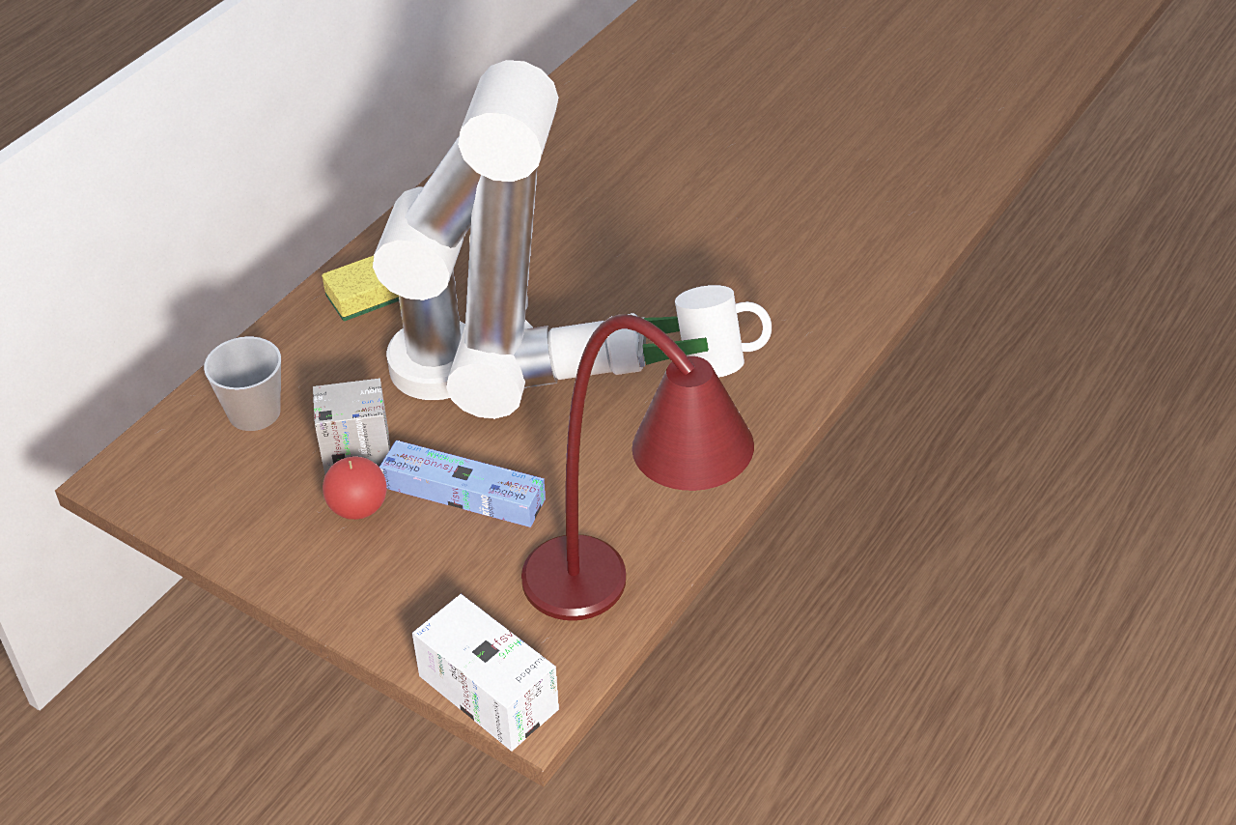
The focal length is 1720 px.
[INFO] pixel (330, 242) distance to camera: 2.6 m
[INFO] measured depth of the box at (486, 671): 1.7 m
[INFO] the mug at (718, 326) depth estimate: 1.9 m
[INFO] pixel (741, 738) distance to camera: 2.4 m
[INFO] viewer distance to pixel (169, 177): 2.2 m
[INFO] pixel (427, 391) depth: 2.0 m
[INFO] pixel (613, 335) depth (from camera): 1.9 m
